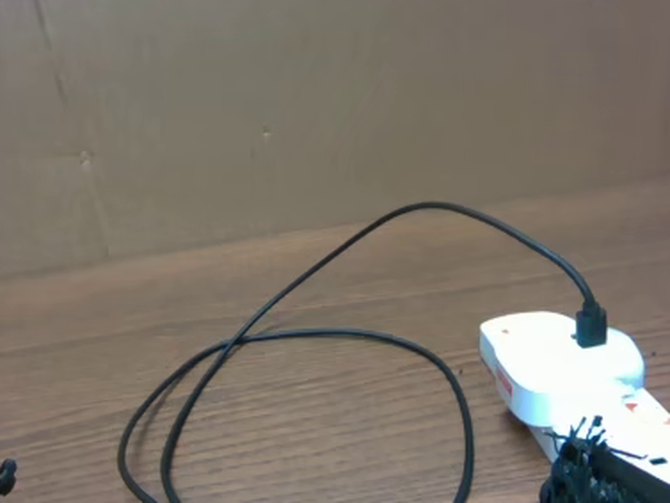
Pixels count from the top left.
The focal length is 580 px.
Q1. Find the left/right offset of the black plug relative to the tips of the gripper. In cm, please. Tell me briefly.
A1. Something like 16.6 centimeters right.

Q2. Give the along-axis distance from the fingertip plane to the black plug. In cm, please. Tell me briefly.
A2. I'd say 19.1 centimeters.

